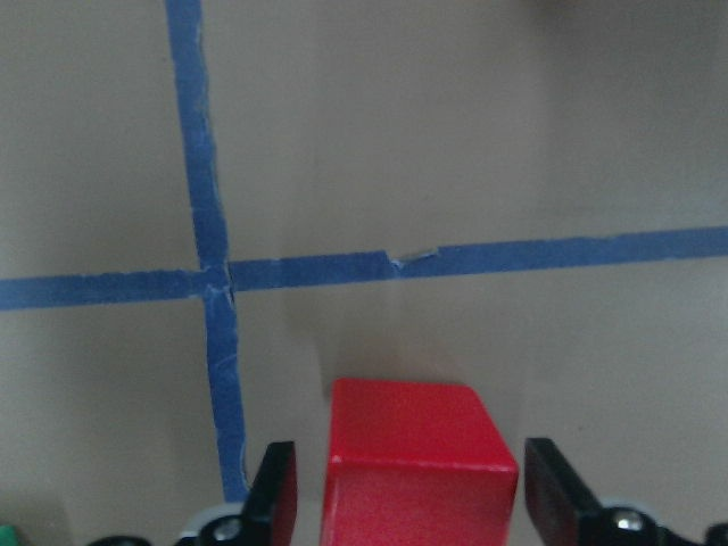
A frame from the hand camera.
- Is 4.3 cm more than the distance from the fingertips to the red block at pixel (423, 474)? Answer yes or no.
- yes
